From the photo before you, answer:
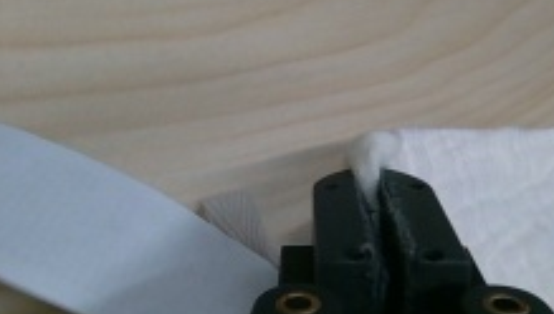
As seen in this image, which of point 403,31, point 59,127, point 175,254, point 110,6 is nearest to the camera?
point 175,254

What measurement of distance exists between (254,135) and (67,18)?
2.10 inches

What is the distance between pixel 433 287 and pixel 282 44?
105 millimetres

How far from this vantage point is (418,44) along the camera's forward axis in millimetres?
191

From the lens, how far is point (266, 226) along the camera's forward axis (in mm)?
129

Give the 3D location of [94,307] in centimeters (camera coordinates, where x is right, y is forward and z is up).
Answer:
(-2.9, 8.9, -2.4)

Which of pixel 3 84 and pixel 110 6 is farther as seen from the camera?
pixel 110 6

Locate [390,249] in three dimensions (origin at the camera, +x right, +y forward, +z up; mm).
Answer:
(19, 87, -15)

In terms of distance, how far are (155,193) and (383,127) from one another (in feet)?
0.28

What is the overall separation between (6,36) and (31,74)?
1.2 cm

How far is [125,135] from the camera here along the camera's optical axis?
0.13m

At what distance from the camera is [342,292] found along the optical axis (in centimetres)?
7.8

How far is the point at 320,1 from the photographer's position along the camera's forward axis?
182mm

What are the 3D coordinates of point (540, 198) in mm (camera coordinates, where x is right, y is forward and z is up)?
(84, 168, -13)

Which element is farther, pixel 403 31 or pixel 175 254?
pixel 403 31

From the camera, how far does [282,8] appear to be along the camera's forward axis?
173 mm

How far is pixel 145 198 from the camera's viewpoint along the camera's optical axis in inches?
3.77

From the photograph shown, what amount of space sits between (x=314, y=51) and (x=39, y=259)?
0.11m

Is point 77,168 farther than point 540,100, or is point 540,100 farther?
point 540,100

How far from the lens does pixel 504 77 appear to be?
7.94 inches

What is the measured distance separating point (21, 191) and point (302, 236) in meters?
0.06

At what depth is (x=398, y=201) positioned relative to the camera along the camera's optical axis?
0.306 feet

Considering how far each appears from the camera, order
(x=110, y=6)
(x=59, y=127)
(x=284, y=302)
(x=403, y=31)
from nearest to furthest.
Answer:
(x=284, y=302), (x=59, y=127), (x=110, y=6), (x=403, y=31)
